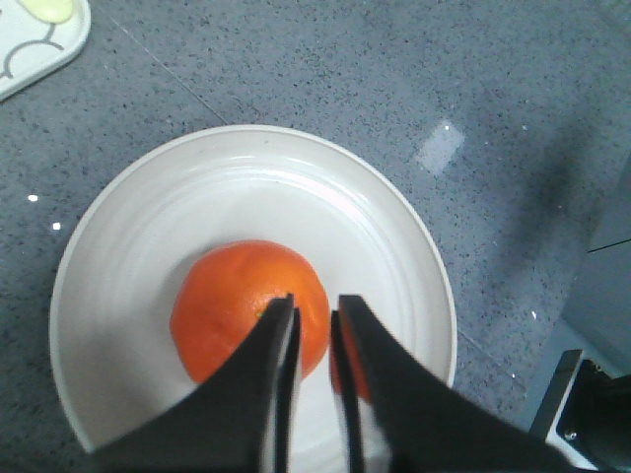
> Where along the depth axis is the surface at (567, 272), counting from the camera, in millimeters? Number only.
345
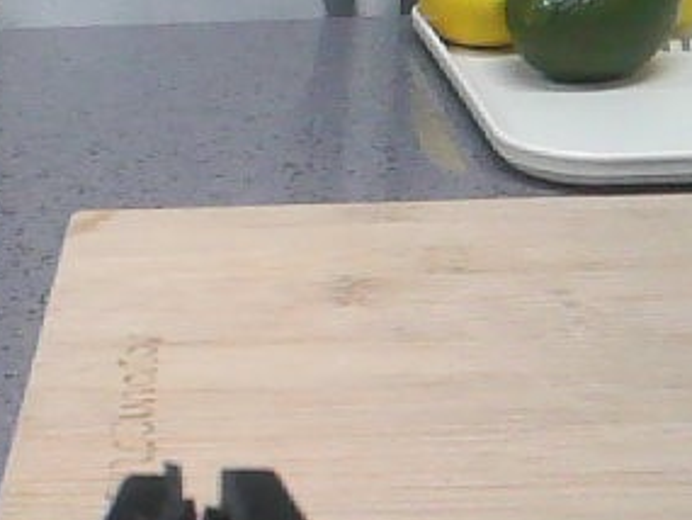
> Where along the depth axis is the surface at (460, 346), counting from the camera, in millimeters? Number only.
295
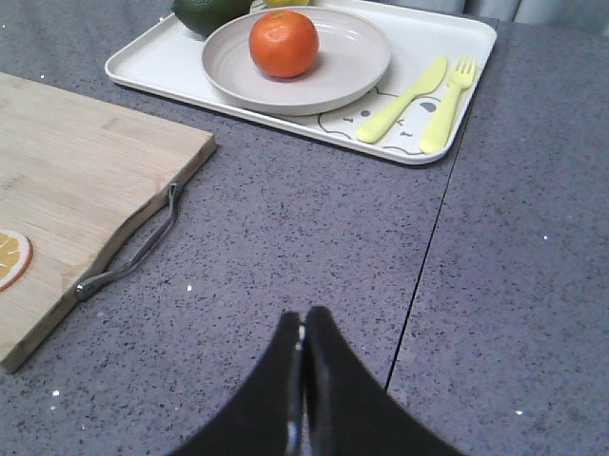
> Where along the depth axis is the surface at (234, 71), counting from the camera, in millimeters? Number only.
515
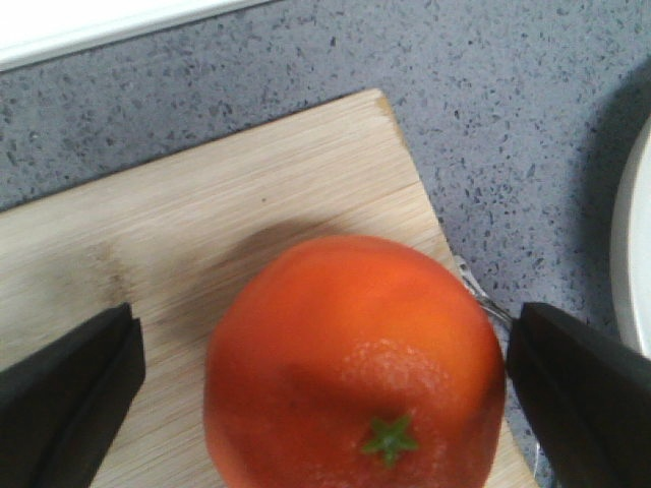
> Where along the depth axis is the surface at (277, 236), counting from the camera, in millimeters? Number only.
150
